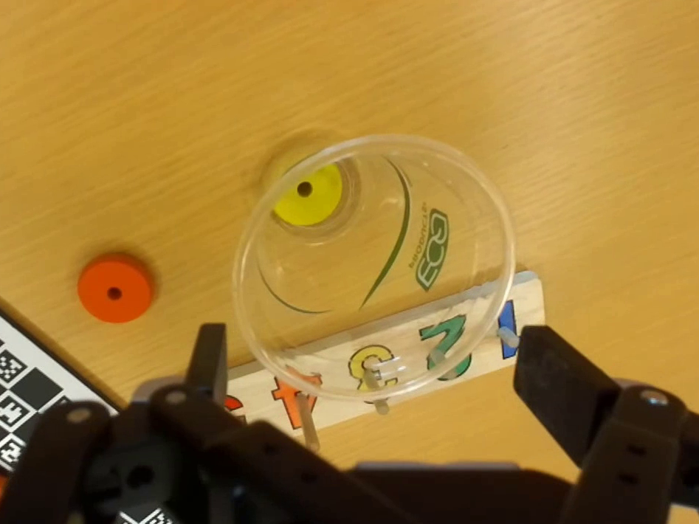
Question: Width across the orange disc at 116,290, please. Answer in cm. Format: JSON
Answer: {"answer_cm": 3.7}

